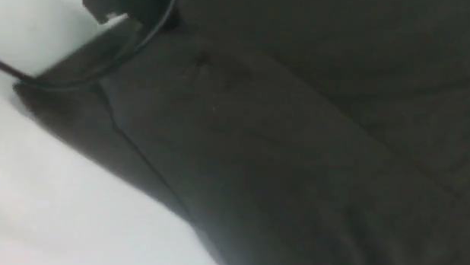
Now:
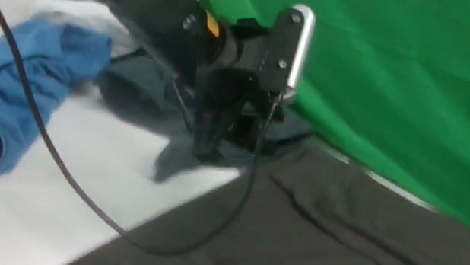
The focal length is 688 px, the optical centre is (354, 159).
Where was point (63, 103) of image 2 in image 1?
out of view
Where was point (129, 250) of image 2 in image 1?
out of view
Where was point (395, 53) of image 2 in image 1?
out of view
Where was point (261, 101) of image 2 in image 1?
out of view
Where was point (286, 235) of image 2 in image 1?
out of view
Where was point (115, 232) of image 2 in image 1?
out of view
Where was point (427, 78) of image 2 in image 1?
out of view
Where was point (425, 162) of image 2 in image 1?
out of view
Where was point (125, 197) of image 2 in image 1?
out of view
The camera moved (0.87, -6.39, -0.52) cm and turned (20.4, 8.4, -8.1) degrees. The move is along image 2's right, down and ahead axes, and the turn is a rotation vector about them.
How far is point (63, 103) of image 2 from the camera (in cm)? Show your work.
In image 1: out of view, so can't triangulate
Depth ≈ 82.7 cm
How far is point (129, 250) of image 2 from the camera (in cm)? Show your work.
In image 1: out of view, so can't triangulate
Depth ≈ 65.8 cm
